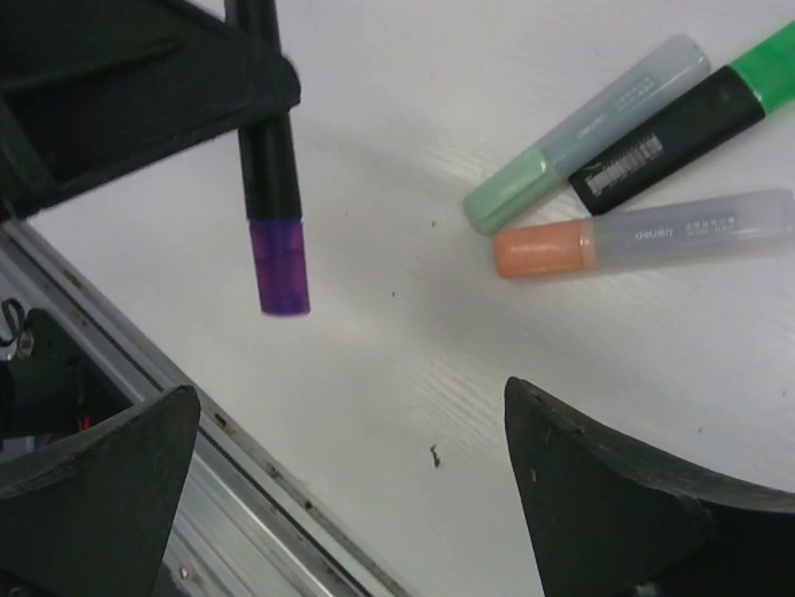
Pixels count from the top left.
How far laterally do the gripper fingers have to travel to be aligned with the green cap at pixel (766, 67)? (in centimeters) right 15.9 centimeters
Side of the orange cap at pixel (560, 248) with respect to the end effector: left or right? right
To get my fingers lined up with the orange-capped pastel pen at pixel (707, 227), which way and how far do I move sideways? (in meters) right 0.143 meters
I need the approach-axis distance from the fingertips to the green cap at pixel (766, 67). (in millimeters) 124 millimeters
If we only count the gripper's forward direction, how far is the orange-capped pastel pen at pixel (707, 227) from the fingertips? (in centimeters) 8.5 centimeters
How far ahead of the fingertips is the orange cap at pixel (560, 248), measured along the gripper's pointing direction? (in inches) 3.9 inches
